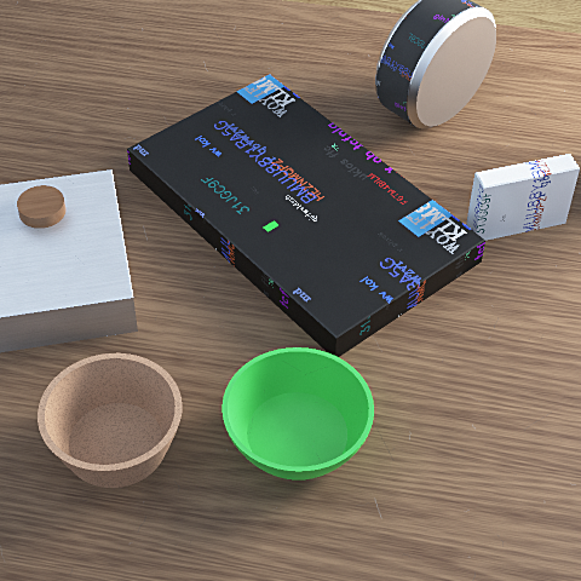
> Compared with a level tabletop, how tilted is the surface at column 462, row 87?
90°.
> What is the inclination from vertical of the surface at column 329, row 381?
26°.
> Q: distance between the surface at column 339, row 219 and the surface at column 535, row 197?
12 centimeters.
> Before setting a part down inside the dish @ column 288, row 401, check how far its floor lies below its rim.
2 centimeters.
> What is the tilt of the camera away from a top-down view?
41°.
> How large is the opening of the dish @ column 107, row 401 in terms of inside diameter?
7 centimeters.
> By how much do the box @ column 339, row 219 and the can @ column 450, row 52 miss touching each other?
3 centimeters.
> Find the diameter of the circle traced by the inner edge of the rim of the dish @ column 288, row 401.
7 centimeters.
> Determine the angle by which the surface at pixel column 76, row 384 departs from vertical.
17°.
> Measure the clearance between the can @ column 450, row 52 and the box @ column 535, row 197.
8 centimeters.
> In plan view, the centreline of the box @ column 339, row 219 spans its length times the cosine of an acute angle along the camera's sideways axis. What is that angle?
50°.
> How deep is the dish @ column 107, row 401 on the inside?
3 centimeters.
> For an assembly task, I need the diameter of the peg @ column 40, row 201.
3 centimeters.
